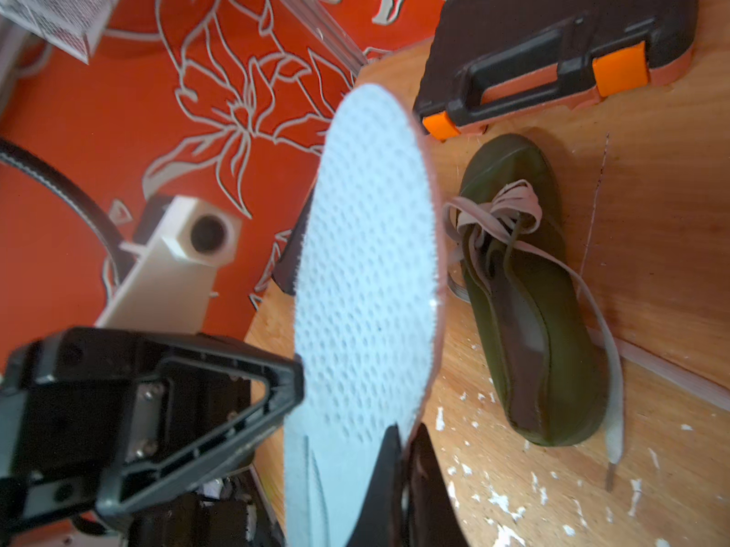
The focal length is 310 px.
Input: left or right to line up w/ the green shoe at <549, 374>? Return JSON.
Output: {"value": "right"}
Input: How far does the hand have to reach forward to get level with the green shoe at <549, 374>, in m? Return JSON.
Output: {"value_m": 0.086}
